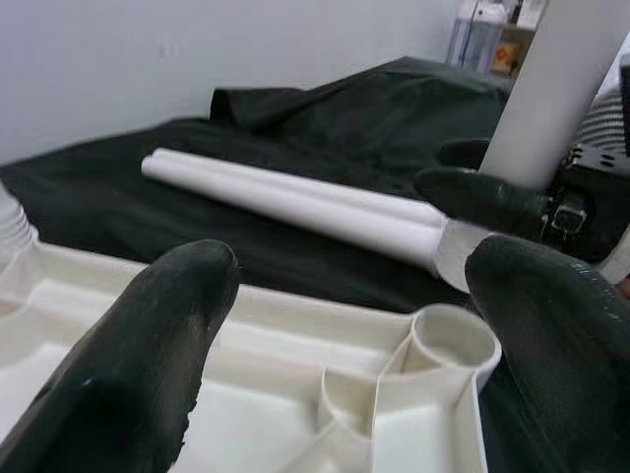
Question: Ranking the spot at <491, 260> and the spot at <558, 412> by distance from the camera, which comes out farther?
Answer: It would be the spot at <491, 260>.

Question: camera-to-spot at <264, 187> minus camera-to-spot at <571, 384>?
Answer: 38.5 centimetres farther.

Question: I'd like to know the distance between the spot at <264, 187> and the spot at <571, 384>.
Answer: ~40.7 centimetres

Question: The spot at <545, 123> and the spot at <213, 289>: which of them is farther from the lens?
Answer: The spot at <545, 123>.

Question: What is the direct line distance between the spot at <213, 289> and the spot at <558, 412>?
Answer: Roughly 6.9 centimetres in a straight line.

